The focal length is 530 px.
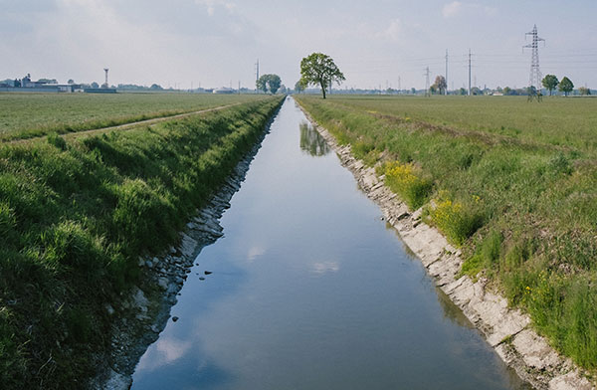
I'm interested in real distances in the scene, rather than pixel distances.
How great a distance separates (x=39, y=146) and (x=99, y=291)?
580 centimetres

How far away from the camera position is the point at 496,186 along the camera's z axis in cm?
1333

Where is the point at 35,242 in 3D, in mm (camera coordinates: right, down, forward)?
(-4060, 729, 8102)

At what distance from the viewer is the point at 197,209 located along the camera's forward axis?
16312mm

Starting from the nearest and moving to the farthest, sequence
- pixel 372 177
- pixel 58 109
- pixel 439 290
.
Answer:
pixel 439 290 → pixel 372 177 → pixel 58 109

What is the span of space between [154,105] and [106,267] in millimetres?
63472

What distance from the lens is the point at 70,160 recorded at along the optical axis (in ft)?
41.1

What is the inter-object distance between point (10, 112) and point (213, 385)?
43.0 meters

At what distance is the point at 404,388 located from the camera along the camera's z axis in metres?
7.64

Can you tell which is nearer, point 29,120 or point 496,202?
point 496,202

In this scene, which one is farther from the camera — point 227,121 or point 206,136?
point 227,121

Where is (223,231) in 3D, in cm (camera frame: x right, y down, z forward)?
(-231, 112, 1614)

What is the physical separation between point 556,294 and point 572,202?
9.39 feet

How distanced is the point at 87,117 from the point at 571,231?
35248 millimetres

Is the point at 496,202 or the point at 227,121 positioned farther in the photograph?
the point at 227,121

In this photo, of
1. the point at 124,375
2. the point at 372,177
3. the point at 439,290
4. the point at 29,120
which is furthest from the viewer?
the point at 29,120

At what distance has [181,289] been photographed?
11.4 meters

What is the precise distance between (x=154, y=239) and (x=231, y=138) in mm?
19670

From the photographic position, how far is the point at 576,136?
1013 inches

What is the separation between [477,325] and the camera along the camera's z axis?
31.2 ft

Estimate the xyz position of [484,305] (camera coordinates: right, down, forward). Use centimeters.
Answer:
(345, 206, 975)

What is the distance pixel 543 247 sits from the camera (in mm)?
9336

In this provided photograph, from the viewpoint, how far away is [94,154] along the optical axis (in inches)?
559
